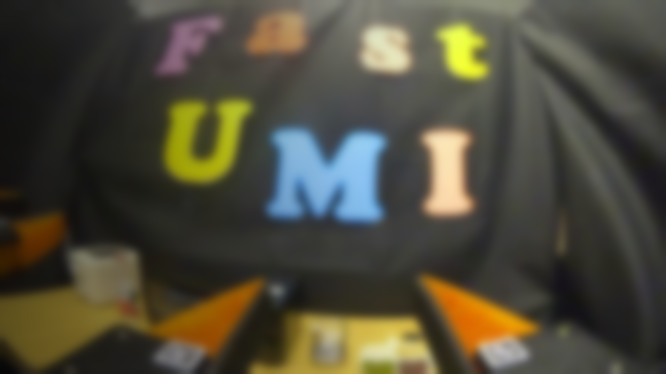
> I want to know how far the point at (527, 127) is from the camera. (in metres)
0.776 metres
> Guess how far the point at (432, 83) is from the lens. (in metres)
0.851 metres
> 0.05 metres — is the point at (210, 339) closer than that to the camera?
no
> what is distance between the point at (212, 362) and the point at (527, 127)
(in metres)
1.029 metres
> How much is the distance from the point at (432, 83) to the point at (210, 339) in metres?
0.969 metres
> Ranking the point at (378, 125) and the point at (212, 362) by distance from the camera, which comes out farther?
the point at (378, 125)
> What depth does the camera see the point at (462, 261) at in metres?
0.767 metres
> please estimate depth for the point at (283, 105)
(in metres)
0.869 metres
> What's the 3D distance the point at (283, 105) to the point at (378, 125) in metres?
0.314 metres
